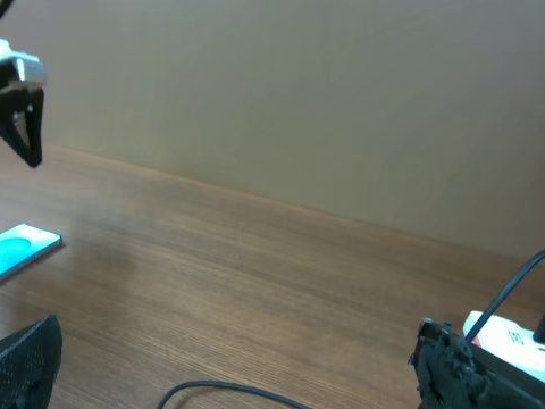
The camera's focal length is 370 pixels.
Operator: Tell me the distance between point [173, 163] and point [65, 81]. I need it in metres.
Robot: 0.263 metres or so.
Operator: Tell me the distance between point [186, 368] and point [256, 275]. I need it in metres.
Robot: 0.155 metres or so.
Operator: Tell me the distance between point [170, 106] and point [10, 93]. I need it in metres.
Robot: 0.337 metres or so.
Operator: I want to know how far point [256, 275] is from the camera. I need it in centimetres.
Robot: 43.7 centimetres or so.
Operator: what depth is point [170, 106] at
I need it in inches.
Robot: Depth: 25.1 inches.
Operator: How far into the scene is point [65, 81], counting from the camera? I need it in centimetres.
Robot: It's roughly 66.9 centimetres from the lens.
